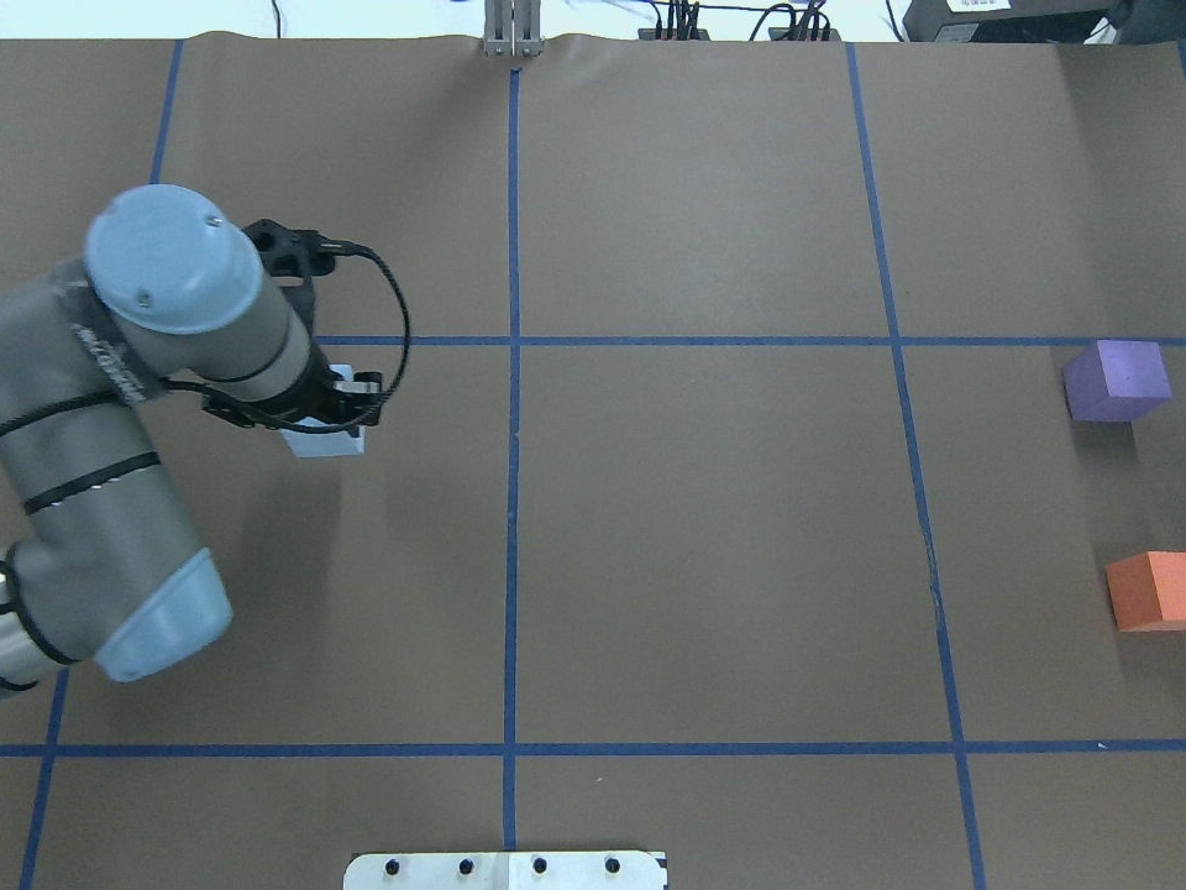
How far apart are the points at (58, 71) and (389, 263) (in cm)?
48.9
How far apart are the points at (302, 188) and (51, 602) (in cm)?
62.9
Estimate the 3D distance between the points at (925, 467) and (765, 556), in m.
0.190
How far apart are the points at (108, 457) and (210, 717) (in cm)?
38.3
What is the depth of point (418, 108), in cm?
101.0
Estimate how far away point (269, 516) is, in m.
0.828
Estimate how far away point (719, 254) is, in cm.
93.9
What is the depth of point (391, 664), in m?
0.785
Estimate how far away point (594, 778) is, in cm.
75.1
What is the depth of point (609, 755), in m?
0.758
